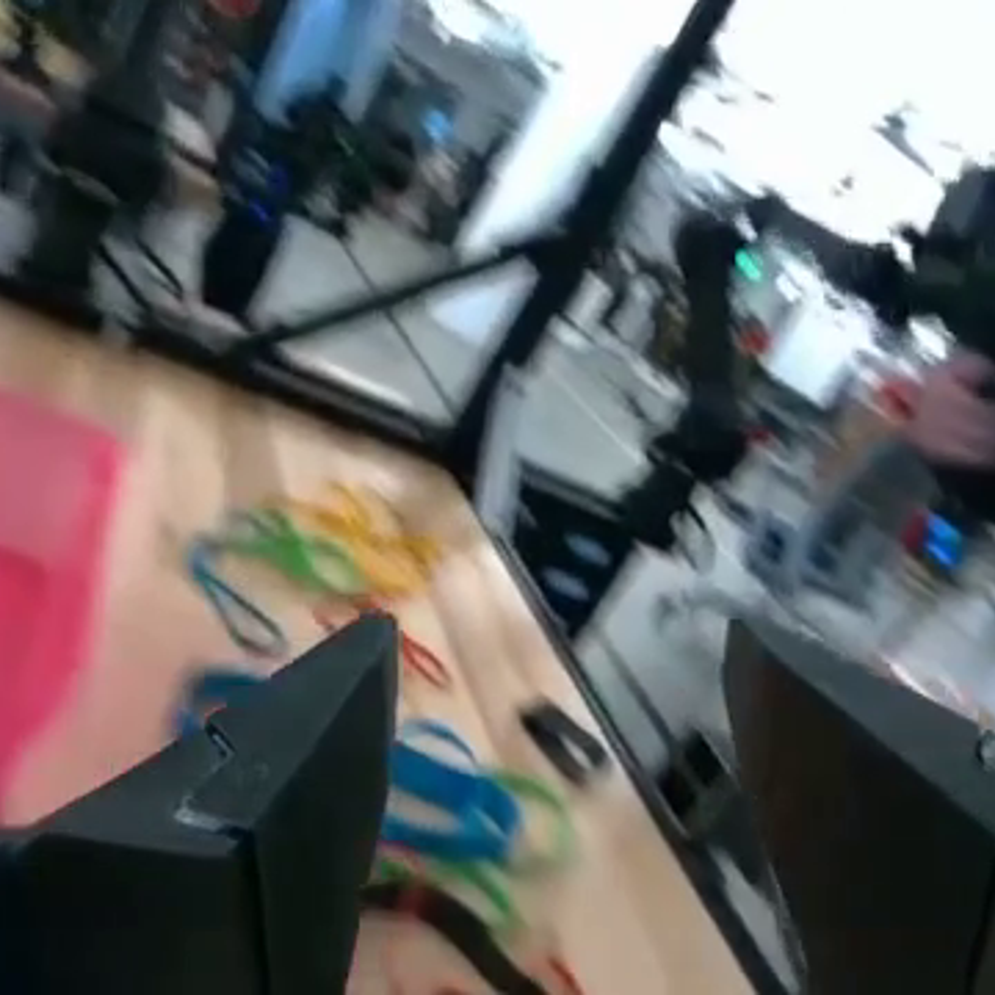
To land the fingertips on the black strap @ <415, 899>, translate the gripper 42 millimetres to the left, 198 millimetres down and 168 millimetres forward.
